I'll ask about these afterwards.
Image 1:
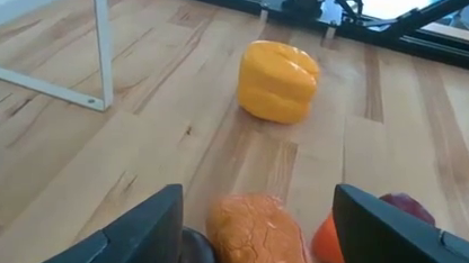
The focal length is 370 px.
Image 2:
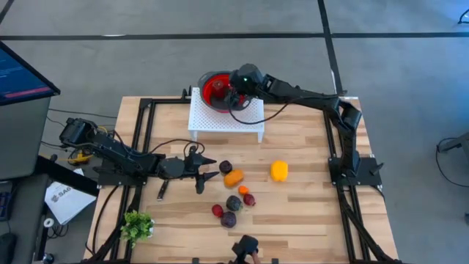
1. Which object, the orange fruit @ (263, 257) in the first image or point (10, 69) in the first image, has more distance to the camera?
Point (10, 69) in the first image
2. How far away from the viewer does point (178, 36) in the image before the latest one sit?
0.50 metres
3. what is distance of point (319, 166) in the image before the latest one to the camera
0.34 metres
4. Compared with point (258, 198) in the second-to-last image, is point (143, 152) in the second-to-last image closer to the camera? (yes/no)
No
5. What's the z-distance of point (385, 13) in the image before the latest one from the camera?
0.61 metres
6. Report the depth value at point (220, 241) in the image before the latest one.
0.21 metres
